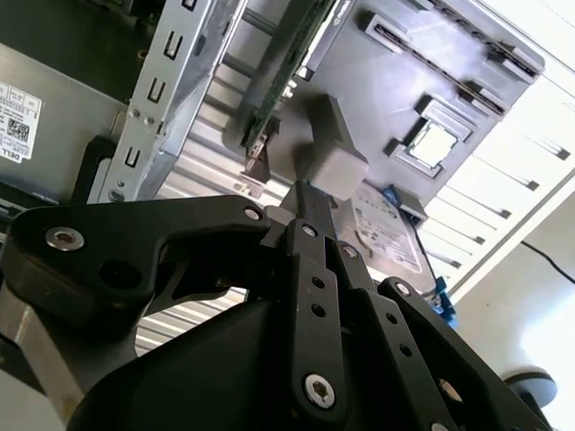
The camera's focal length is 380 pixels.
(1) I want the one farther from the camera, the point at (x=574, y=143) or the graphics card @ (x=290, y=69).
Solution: The point at (x=574, y=143).
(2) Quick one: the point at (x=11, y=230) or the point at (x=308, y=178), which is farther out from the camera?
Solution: The point at (x=308, y=178).
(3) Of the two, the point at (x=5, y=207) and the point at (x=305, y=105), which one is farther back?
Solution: The point at (x=305, y=105).
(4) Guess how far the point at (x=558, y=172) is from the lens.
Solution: Approx. 38.6 centimetres.
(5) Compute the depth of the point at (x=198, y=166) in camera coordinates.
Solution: Approx. 38.3 centimetres.
